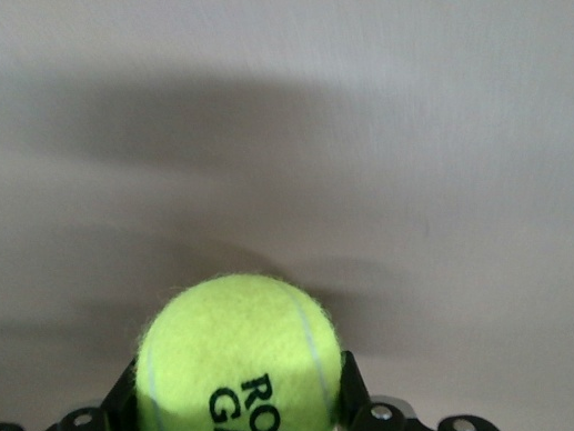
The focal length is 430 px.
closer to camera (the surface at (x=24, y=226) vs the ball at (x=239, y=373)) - The ball at (x=239, y=373)
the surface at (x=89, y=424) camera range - 11 cm
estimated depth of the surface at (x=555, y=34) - 16 cm
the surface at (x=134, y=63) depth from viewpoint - 16 cm
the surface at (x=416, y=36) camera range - 16 cm
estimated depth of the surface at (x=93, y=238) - 17 cm
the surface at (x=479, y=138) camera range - 17 cm
